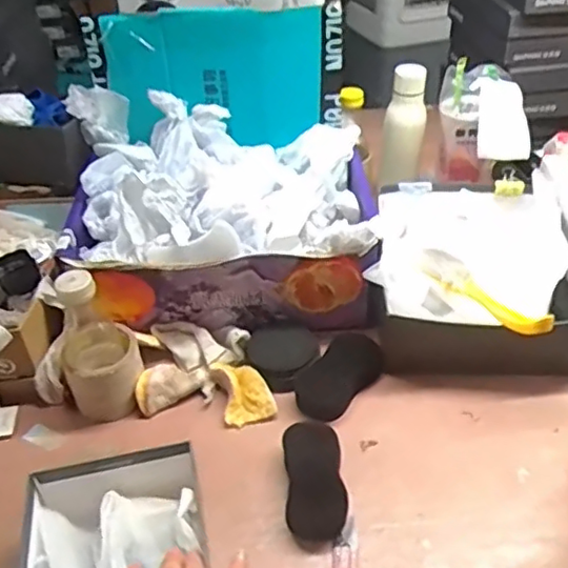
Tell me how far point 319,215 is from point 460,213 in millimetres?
249

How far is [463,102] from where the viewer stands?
1.007 meters

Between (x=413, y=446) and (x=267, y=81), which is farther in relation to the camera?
(x=267, y=81)

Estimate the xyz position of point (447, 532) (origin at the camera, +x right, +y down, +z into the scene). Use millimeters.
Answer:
(163, 249, 655)

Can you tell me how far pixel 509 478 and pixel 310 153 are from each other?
509mm

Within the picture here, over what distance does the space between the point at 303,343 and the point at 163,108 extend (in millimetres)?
386

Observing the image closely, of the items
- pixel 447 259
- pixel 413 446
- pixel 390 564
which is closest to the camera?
pixel 390 564

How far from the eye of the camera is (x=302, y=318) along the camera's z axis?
34.24 inches

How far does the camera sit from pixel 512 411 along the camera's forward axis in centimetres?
77.1

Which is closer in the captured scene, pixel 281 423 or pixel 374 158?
pixel 281 423

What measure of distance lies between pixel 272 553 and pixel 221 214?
14.98 inches

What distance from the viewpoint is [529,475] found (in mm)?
700

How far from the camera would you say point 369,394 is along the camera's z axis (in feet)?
2.604

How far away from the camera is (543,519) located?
65.6cm

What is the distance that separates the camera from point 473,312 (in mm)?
813

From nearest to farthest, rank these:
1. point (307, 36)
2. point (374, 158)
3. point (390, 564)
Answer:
point (390, 564)
point (307, 36)
point (374, 158)

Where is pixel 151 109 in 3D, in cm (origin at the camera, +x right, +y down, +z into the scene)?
(-18.7, -24.7, 93.4)

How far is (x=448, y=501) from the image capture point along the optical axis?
685mm

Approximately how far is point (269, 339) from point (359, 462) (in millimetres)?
194

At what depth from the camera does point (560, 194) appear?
0.903 m

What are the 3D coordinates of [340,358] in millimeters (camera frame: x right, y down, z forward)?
(70, 92, 812)

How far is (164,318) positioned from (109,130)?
0.305 m

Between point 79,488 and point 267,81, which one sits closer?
point 79,488
